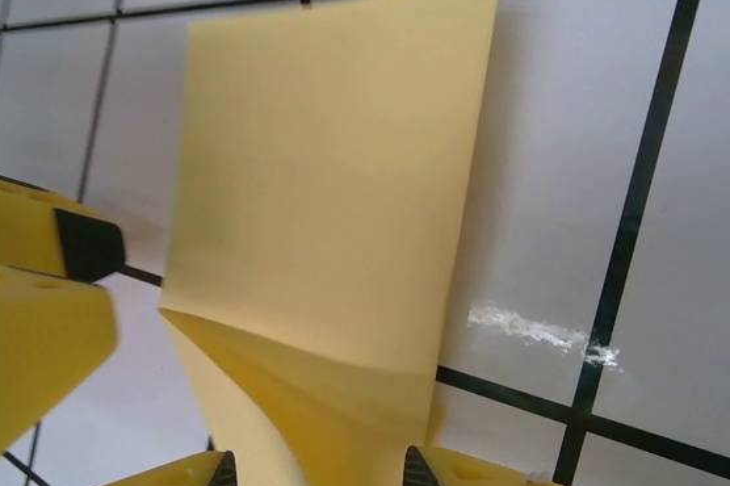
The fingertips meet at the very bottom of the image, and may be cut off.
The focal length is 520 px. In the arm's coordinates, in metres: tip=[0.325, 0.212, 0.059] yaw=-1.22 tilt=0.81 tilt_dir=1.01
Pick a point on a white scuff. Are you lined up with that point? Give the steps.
White scuff: pixel (507, 321)
Going straight down, the gripper lands at: (415, 445)
Offset right in the picture ≈ 0.024 m
Offset up in the picture ≈ 0.030 m
Picture right, in the arm's axes = (cos(yaw), sin(yaw)) = (cos(-1.22), sin(-1.22)) = (0.344, -0.939)
Picture up, in the arm's axes = (-sin(yaw), cos(yaw)) = (0.939, 0.344)
Move = offset right × picture right + offset up × picture up = 0.024 × (0.344, -0.939) + 0.030 × (0.939, 0.344) = (0.036, -0.012) m
Goal = tip + move = (0.325, 0.212) + (0.036, -0.012) = (0.361, 0.200) m
Distance to move = √(0.036² + (-0.012)²) = 0.038 m
Lined up (within 0.02 m)? 0.038 ≥ 0.02, so no
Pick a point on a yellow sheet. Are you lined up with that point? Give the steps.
Yellow sheet: pixel (331, 116)
Going straight down, the gripper lands at: (415, 445)
Offset right in the picture ≈ -0.018 m
Offset up in the picture ≈ 0.090 m
Picture right, in the arm's axes = (cos(yaw), sin(yaw)) = (cos(-1.22), sin(-1.22)) = (0.344, -0.939)
Picture up, in the arm's axes = (-sin(yaw), cos(yaw)) = (0.939, 0.344)
Move = offset right × picture right + offset up × picture up = -0.018 × (0.344, -0.939) + 0.090 × (0.939, 0.344) = (0.078, 0.048) m
Goal = tip + move = (0.325, 0.212) + (0.078, 0.048) = (0.403, 0.260) m
Distance to move = √(0.078² + 0.048²) = 0.092 m
Lined up (within 0.02 m)? 0.092 ≥ 0.02, so no
